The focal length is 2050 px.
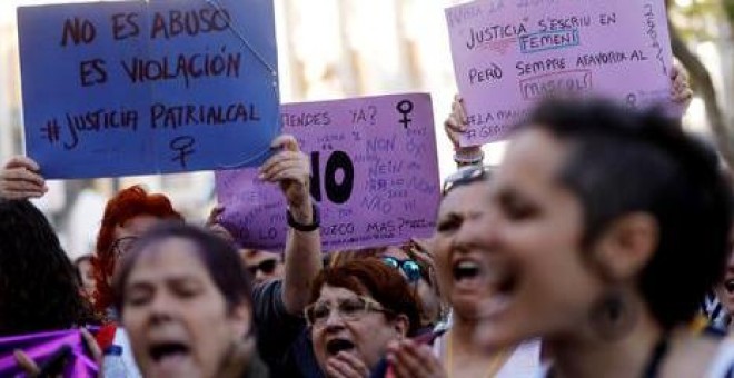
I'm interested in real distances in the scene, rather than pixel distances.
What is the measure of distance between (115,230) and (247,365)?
2.64 metres

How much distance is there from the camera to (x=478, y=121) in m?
6.89

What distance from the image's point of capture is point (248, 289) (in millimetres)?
4223

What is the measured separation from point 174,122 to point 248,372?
8.08 feet

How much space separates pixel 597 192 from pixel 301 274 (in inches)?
125

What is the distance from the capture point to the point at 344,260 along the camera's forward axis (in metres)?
6.92

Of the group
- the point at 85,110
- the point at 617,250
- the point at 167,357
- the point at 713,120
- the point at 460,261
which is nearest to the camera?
the point at 617,250

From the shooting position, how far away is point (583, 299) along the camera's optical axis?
3.30 meters

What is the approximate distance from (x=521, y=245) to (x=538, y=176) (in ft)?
0.42

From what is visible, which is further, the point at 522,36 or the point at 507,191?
the point at 522,36

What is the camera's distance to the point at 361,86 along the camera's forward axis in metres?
32.8

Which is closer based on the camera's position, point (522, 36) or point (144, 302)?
point (144, 302)

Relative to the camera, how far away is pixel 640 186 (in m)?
3.31

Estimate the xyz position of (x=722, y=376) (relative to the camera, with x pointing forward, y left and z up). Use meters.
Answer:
(3.48, -0.60, -0.32)

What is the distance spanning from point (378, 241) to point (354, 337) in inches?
46.3

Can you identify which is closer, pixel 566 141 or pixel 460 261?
pixel 566 141

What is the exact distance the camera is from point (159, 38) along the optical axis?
6.57 m

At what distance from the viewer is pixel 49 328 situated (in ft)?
18.3

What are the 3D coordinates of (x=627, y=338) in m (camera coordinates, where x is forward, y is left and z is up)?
(3.42, -0.44, -0.25)

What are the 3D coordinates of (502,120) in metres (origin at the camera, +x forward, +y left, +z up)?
(6.86, -0.45, 0.23)

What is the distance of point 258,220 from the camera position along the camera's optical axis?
7.12 meters

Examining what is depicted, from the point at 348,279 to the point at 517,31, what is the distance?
1263mm

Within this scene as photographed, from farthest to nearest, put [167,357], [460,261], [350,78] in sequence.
[350,78] → [460,261] → [167,357]
